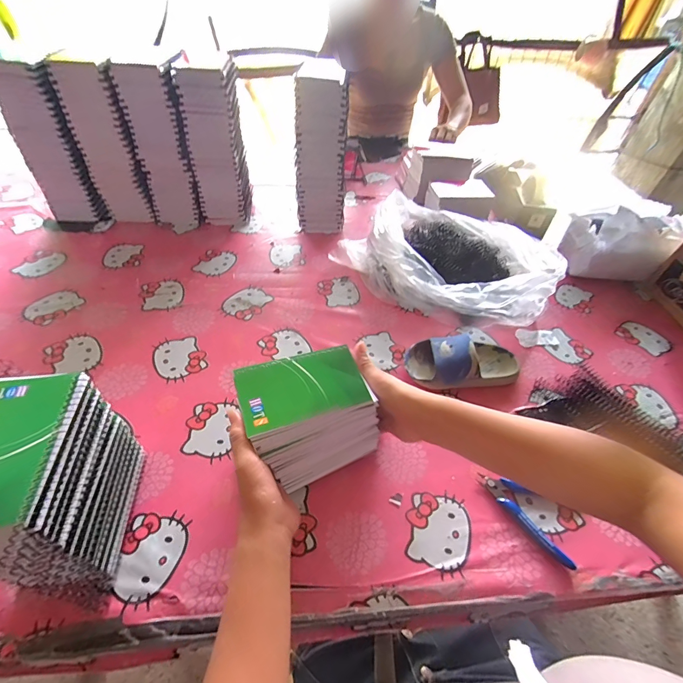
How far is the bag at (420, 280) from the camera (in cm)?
67.6
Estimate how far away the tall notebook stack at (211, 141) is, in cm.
73.3
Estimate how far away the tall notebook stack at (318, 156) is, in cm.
73.2
